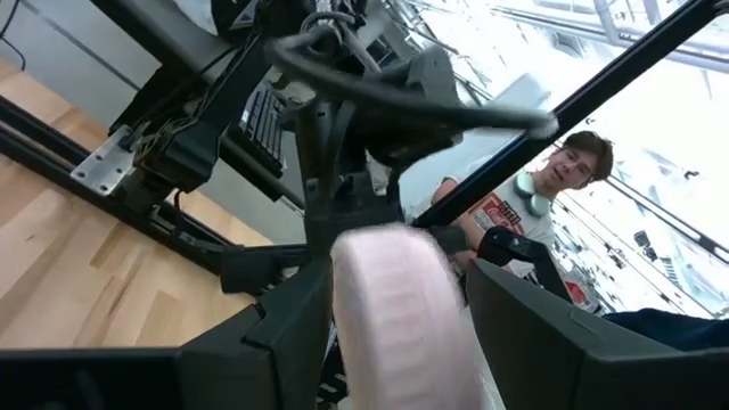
Range to the pink slide near x=393, y=308?
About 3.5 inches.

Depth reading at point x=32, y=220?
About 17.0 inches.

how far behind point x=439, y=293, depth-wise, is point x=393, y=156?
About 6.4 inches.

What distance separates point x=188, y=302 from the camera?
About 21.0 inches.

Let me know the depth of point x=278, y=195.
About 36.0 inches.

Please verify whether the lens is less than 1.9 inches from point x=311, y=346.
No.

Now find how far the pink slide near x=393, y=308 is from point x=32, y=220.
About 20.9 inches.

how far away is point x=305, y=279 from the camera in this shot
About 3.5 inches.

